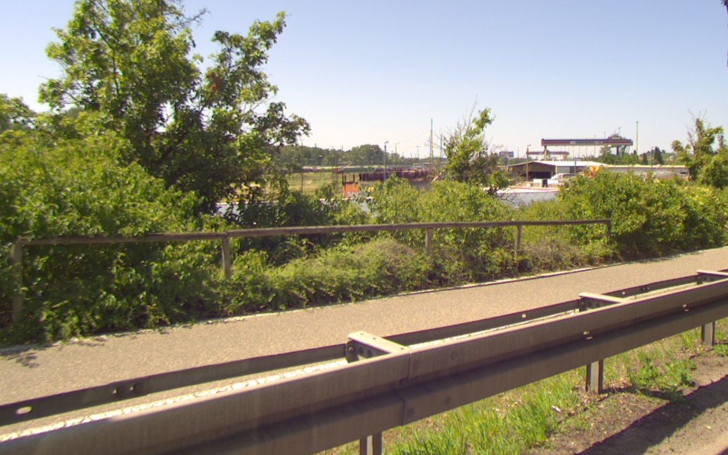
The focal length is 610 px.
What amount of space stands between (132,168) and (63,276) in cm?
171

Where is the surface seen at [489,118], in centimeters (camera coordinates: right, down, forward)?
(380, -318, 1825)

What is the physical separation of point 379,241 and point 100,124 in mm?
4141

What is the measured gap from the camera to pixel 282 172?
10.2 meters

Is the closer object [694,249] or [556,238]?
[556,238]

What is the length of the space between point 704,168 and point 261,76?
66.8ft

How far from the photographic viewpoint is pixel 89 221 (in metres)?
5.77

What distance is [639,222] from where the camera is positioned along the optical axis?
11850 mm

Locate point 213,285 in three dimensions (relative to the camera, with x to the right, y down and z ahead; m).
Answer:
(-1.54, 0.57, 6.40)

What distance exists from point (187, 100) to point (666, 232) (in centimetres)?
1013

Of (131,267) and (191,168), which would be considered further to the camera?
(191,168)

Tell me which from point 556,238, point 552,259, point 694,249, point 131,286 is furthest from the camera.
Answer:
point 694,249

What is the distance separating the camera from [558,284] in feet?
28.5

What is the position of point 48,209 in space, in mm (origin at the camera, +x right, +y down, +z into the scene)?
(-3043, -177, 6036)

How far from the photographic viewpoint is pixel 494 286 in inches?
331

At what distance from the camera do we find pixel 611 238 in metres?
11.5

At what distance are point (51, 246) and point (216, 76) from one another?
390cm

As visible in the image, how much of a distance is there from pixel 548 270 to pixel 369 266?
3694mm

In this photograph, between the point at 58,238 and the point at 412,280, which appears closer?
the point at 58,238

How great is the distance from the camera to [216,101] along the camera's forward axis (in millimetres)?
9484

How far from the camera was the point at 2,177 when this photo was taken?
5.56 m

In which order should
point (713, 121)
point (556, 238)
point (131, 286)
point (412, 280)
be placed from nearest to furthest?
point (131, 286)
point (412, 280)
point (556, 238)
point (713, 121)

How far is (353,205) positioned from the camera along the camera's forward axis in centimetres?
1021
